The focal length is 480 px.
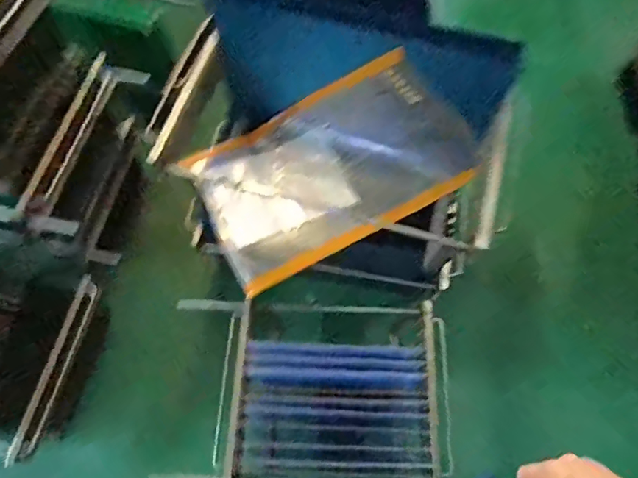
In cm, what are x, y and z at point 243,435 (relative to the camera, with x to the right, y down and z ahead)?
(-16.4, 42.9, 104.2)

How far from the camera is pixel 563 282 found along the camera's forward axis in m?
1.03

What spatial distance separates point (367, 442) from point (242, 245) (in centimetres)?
51.6

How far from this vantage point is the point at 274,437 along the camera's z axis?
1051 mm

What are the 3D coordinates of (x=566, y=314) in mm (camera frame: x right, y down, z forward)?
(534, 163, 1047)

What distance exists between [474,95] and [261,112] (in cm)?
52.4

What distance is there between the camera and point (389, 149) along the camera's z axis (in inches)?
42.56

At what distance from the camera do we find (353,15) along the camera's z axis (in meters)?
1.00

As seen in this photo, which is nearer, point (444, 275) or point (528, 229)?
point (528, 229)

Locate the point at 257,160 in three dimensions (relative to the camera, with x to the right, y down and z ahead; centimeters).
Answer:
(-14.1, -18.0, 110.1)

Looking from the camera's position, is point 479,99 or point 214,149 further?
point 214,149

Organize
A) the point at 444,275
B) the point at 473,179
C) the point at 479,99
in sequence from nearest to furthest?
1. the point at 479,99
2. the point at 473,179
3. the point at 444,275

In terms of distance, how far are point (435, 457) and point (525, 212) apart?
54.9 centimetres

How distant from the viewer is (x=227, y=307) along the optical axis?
1170 mm

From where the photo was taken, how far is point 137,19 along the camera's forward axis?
3.738 feet

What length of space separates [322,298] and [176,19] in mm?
778

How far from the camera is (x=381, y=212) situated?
44.26 inches

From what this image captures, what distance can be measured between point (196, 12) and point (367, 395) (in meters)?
0.99

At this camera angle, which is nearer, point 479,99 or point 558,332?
point 479,99

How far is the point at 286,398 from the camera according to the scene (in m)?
1.07

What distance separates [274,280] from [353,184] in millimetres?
289

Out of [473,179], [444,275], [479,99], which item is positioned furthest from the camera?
[444,275]

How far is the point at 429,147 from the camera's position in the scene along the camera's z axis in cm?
104.2
